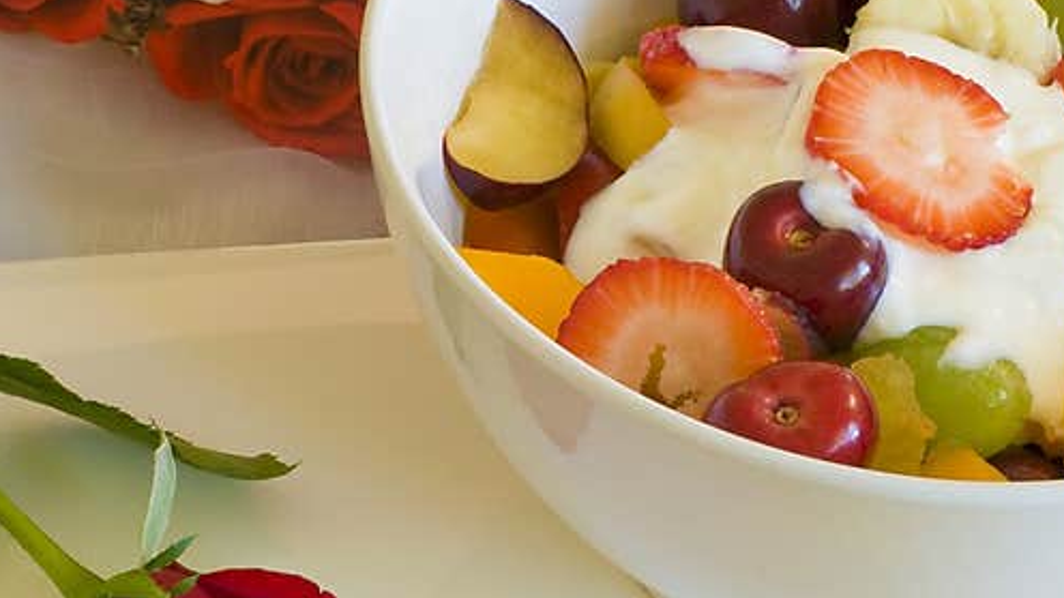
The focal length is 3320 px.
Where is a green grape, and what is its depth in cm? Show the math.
Position in the image: (964, 393)
Endpoints: (882, 341), (1022, 434)
Apparent size = √((1022 − 882)² + (434 − 341)²) = 168 px
Actual size ≈ 2.5 cm
Depth = focal length × actual size / apparent size = 3320 × 2.5 / 168 = 49.4 cm
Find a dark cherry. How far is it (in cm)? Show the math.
Position in the image: (803, 412)
Endpoints: (715, 399), (876, 423)
Apparent size = √((876 − 715)² + (423 − 399)²) = 163 px
Actual size ≈ 2.3 cm
Depth = focal length × actual size / apparent size = 3320 × 2.3 / 163 = 46.8 cm
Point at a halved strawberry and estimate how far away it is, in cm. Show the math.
Position in the image: (921, 148)
Endpoints: (826, 73), (1017, 230)
Apparent size = √((1017 − 826)² + (230 − 73)²) = 247 px
Actual size ≈ 3.8 cm
Depth = focal length × actual size / apparent size = 3320 × 3.8 / 247 = 51.1 cm
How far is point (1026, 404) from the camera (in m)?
0.50
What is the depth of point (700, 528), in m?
0.47
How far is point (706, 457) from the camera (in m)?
0.46
